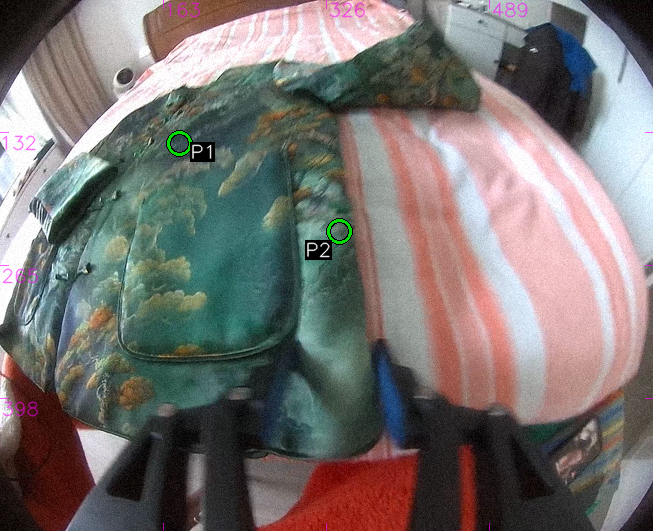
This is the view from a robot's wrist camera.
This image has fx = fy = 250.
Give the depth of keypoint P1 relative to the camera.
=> About 207 millimeters.
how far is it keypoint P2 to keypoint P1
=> About 221 millimeters.
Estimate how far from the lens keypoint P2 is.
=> About 138 millimeters.
